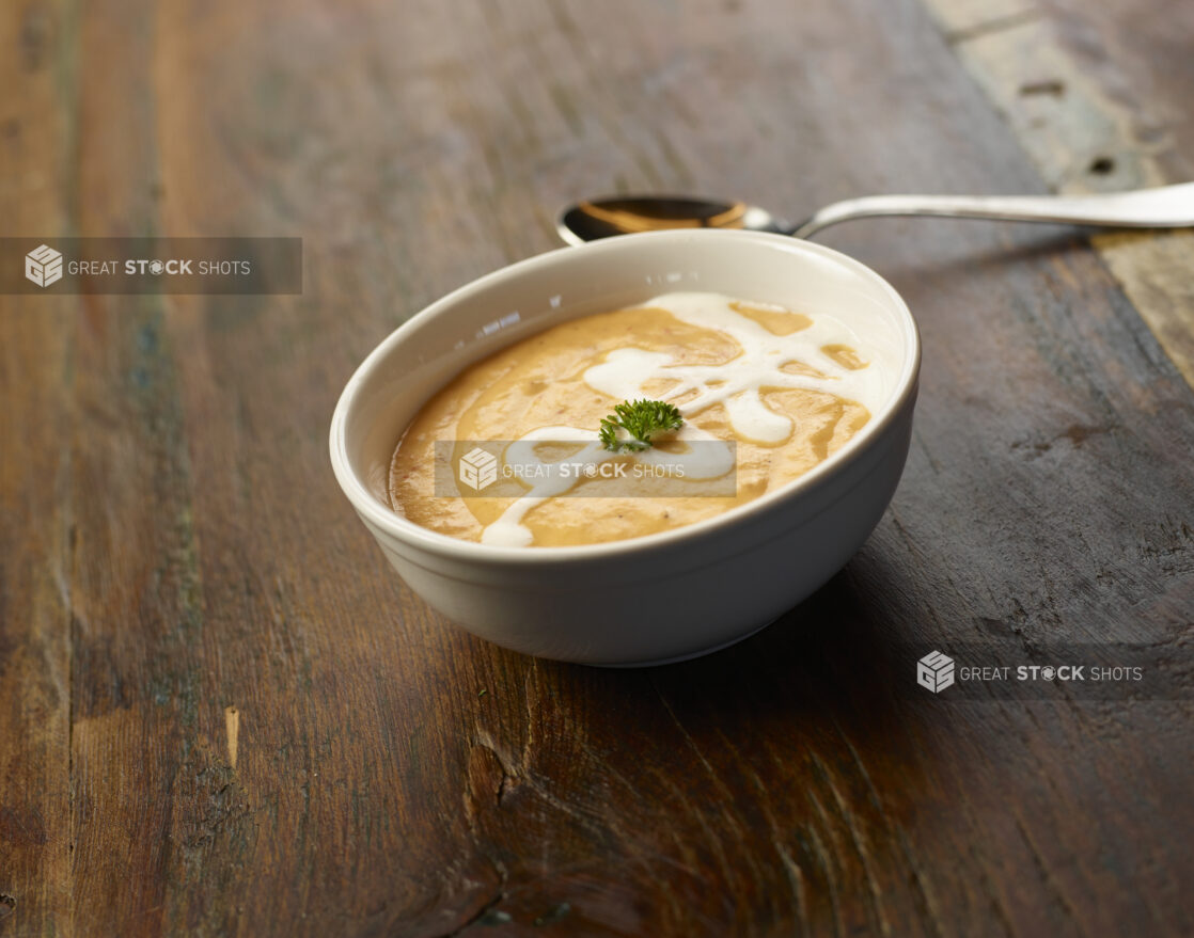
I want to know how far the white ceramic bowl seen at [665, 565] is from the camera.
~40.6 cm

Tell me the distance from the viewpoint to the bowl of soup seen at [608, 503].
~44.4 cm

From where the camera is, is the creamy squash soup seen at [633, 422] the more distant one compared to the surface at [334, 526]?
No

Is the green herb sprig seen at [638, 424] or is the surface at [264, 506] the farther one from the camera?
The surface at [264, 506]

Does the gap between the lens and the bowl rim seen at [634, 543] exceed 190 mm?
Yes

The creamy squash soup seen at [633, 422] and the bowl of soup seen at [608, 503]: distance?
~2.6 cm

